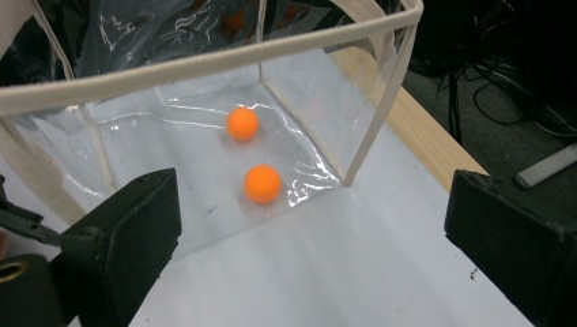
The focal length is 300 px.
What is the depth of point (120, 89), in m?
0.122
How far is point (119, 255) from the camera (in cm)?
5.9
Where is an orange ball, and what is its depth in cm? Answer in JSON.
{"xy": [263, 184], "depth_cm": 30.3}
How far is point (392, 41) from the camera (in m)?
0.215
